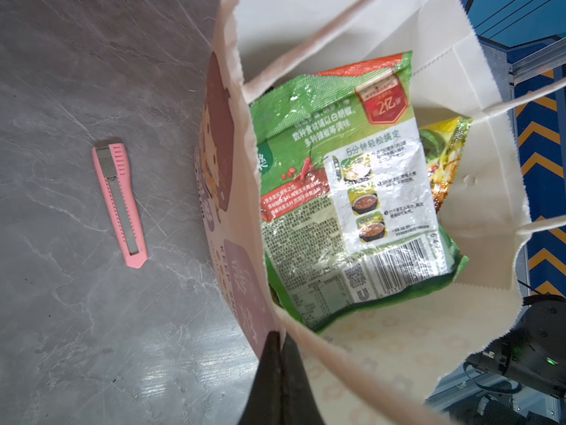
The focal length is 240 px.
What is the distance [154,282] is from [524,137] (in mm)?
987

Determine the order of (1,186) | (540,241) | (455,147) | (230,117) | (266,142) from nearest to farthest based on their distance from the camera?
1. (230,117)
2. (266,142)
3. (455,147)
4. (1,186)
5. (540,241)

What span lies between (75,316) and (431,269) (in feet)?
1.195

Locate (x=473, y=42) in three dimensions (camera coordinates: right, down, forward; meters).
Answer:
(0.104, -0.087, 0.129)

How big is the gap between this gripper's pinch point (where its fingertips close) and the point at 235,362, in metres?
0.294

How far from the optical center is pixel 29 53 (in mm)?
267

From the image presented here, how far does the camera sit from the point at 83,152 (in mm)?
282

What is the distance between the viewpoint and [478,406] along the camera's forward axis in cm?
48.4

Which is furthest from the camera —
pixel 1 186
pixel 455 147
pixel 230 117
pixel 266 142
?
pixel 1 186

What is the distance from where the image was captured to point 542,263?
676 millimetres

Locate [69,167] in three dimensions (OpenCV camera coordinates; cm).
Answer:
(-25.2, -5.0, 27.7)

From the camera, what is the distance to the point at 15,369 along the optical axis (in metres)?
0.254

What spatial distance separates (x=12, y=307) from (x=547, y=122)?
112.7 centimetres

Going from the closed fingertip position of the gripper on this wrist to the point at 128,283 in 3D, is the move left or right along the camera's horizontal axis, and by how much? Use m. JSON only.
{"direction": "left", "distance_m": 0.190}

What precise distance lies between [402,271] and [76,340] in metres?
0.351

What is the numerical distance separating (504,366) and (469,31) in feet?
1.144

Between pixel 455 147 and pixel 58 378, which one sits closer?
pixel 455 147

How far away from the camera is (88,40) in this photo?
11.35 inches

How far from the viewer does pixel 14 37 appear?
262 millimetres

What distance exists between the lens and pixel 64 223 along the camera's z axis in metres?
0.274

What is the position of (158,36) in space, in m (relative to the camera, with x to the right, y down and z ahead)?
(-0.169, -0.223, 0.318)

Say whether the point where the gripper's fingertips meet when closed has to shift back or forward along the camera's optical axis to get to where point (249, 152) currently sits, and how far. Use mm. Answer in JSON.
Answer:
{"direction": "back", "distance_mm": 18}

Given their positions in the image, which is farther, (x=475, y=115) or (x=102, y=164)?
(x=102, y=164)

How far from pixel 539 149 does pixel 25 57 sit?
1080mm

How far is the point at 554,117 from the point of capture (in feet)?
2.087

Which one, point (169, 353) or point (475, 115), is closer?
point (475, 115)

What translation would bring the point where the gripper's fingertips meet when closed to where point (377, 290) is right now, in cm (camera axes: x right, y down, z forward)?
(6.3, -0.2, 6.3)
